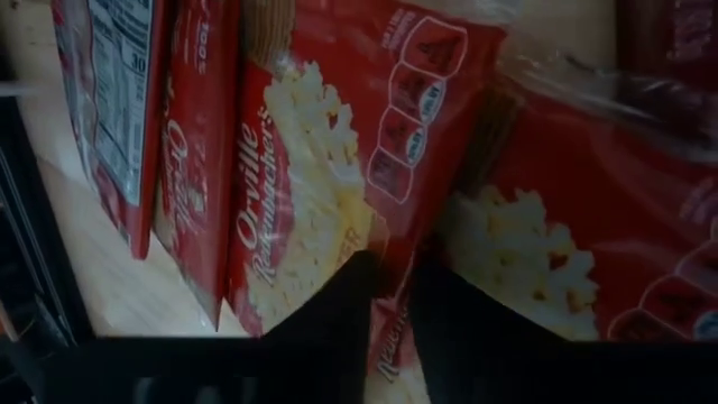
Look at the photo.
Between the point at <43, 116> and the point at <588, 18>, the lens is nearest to the point at <588, 18>.
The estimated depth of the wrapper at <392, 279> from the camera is 0.10 m.
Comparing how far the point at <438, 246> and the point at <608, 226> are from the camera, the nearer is the point at <608, 226>.
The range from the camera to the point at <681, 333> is 0.08 m.
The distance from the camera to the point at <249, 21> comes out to 0.12 m.
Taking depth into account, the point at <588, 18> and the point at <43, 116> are 0.37 m apart.
